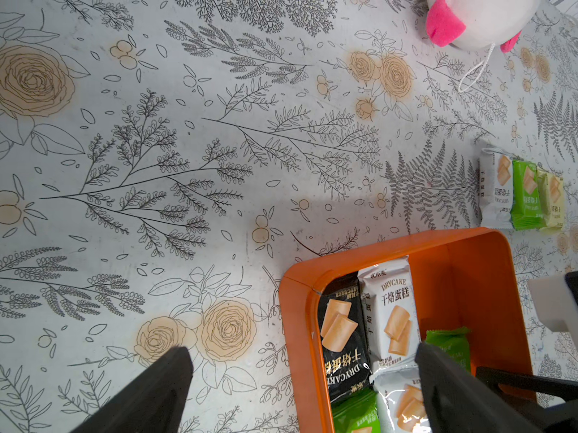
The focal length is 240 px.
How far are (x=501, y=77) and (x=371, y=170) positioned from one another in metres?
0.25

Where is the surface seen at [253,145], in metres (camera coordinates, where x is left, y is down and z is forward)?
(0.026, -0.051, 0.187)

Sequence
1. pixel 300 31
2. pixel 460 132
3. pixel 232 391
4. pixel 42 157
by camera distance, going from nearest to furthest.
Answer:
1. pixel 42 157
2. pixel 232 391
3. pixel 300 31
4. pixel 460 132

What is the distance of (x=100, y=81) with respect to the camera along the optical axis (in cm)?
15.7

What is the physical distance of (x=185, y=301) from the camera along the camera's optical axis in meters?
0.16

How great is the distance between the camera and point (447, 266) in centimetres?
24.3

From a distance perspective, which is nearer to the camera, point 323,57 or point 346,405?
point 346,405

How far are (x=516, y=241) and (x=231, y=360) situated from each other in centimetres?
35.1

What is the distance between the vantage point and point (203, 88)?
0.18 m

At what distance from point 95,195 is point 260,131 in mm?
113

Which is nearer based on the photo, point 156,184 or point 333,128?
point 156,184

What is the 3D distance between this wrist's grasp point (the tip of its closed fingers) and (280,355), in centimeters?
9.9

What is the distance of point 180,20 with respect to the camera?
0.578ft

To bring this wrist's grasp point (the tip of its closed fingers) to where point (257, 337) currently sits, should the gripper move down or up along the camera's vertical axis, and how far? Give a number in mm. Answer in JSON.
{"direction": "down", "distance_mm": 31}

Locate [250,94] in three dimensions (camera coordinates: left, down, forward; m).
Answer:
(0.029, -0.087, 0.189)

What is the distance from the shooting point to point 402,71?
0.805 ft

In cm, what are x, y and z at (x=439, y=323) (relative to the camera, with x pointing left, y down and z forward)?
(-14.8, 9.8, 23.4)

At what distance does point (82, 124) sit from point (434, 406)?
21.9 centimetres

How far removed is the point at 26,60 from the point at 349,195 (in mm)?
223

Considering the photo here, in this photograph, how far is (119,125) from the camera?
0.16m

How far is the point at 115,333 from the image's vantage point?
0.15m

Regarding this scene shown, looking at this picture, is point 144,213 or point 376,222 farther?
point 376,222

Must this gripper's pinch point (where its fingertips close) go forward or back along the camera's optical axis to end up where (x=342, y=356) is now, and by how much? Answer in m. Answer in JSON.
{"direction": "forward", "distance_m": 0.067}

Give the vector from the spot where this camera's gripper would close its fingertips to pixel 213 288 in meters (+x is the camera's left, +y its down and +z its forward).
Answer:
(0.056, -0.005, 0.075)

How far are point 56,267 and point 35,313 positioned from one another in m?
0.02

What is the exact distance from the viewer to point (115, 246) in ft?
0.50

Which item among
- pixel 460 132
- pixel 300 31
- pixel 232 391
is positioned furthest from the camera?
pixel 460 132
